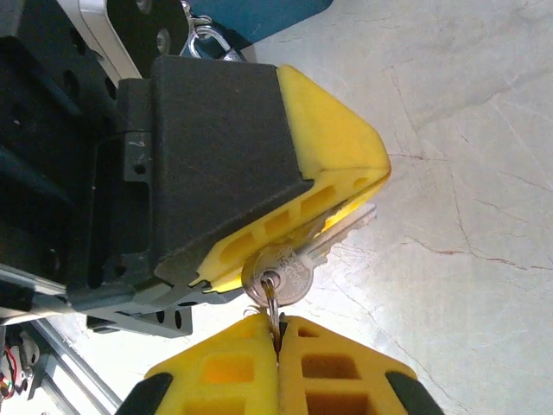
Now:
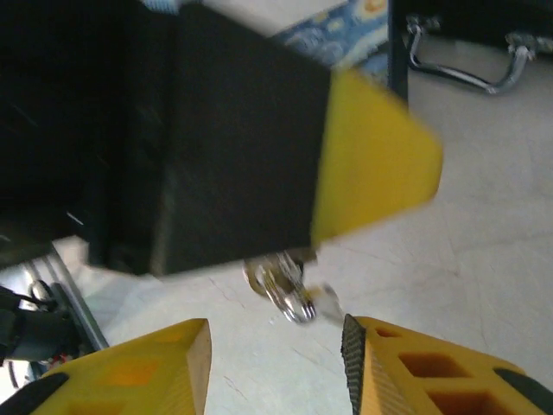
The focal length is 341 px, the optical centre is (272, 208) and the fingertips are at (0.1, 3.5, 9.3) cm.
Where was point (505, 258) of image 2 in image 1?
[479, 122]
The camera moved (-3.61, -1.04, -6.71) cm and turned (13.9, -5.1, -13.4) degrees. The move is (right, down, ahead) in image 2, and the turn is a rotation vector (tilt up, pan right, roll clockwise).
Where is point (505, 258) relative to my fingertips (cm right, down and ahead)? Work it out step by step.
In image 1: (479, 122)
Lens distortion: small
With the camera's turn undone = (479, 122) rotated by (-13.9, 5.1, 13.4) degrees = (525, 259)
Disparity in x = 525 − 505 = 20 px
Pixels from centre = 525 − 272 = 253 px
Depth = (focal length × move right − pixels from centre × move ahead) / disparity = (341 × (-3.61) − 253 × (-6.71)) / 20 = (-1231.01 − (-1697.63)) / 20 = 466.62 / 20 = 23.3 cm
Right of the camera ≈ 16.2 cm
Down from the camera ≈ 3.5 cm
From the fingertips = (right, down, depth) − fingertips = (16.2, 3.5, 23.3) − (0.1, 3.5, 9.3) = (16.1, 0.0, 14.0) cm
If I closed now, would that point be between the fingertips? no
